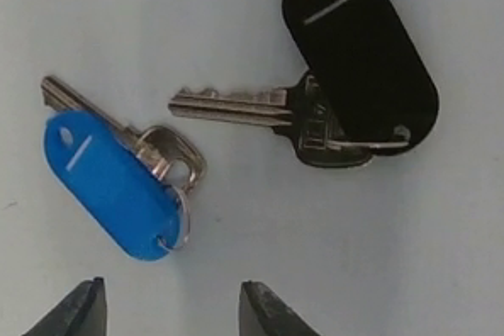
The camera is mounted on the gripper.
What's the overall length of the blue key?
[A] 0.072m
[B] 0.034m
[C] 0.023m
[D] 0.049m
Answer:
[D] 0.049m
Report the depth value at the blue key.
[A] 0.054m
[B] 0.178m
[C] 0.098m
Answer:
[B] 0.178m
